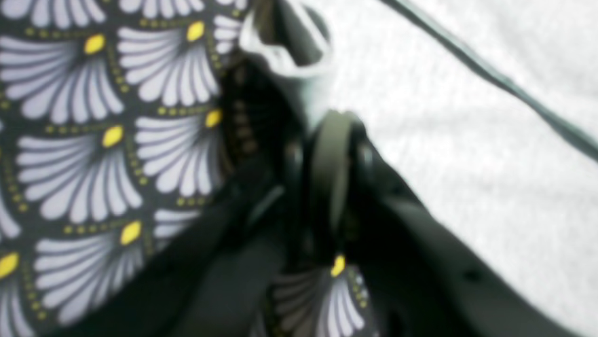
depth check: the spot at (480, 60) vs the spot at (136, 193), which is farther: Looking at the spot at (480, 60) and the spot at (136, 193), the one further back is the spot at (480, 60).
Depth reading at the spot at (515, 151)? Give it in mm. By my estimate, the spot at (515, 151) is 137 millimetres from the camera.
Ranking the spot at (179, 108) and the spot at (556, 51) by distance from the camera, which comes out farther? Between the spot at (179, 108) and the spot at (556, 51), the greater distance from the camera belongs to the spot at (556, 51).
